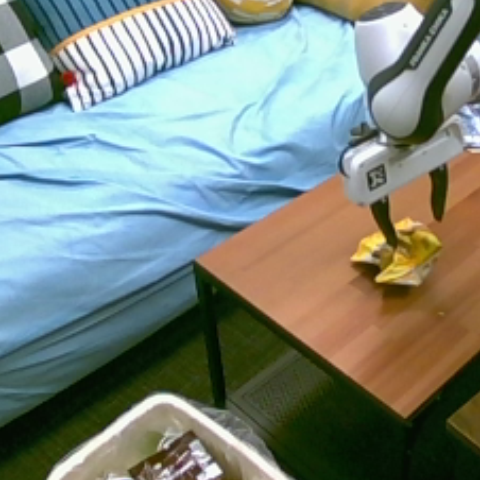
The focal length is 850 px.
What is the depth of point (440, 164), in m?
1.223
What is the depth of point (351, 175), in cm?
113.1
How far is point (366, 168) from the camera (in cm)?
113.1
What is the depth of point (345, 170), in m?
1.130
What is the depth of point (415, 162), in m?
1.181
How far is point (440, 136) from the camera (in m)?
1.199
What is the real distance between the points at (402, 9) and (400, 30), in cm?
2.9
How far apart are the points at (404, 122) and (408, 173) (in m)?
0.213
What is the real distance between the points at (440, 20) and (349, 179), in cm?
30.8
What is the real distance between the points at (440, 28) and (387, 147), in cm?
26.7
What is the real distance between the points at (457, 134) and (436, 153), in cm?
4.3
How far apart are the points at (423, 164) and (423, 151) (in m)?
0.019
